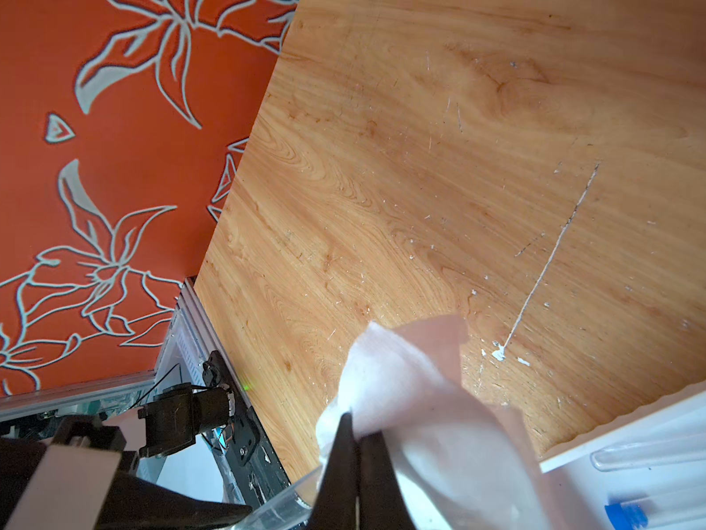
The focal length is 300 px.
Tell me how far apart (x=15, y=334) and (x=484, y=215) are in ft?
2.777

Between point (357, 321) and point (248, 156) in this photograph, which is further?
point (248, 156)

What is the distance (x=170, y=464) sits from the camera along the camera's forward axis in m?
0.705

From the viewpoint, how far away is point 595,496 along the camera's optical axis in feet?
0.746

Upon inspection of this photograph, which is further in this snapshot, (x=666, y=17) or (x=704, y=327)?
(x=666, y=17)

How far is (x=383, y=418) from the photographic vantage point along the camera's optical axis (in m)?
0.086

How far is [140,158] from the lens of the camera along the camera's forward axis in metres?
0.554

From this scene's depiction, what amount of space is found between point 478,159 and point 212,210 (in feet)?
1.960

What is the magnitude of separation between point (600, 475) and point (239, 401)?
512 mm

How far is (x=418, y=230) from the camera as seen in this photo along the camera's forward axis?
34.5cm

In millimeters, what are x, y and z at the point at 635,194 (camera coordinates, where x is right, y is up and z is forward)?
(222, 51, 227)

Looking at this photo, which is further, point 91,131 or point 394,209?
point 91,131

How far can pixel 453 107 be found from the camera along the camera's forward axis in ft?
1.069

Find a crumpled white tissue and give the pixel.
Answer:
(411, 390)

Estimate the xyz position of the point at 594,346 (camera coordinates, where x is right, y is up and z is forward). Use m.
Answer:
(0.196, -0.062, 0.238)

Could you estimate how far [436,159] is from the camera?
1.103 feet

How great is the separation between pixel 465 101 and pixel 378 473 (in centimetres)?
34.7

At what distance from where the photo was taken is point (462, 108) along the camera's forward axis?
32.0cm
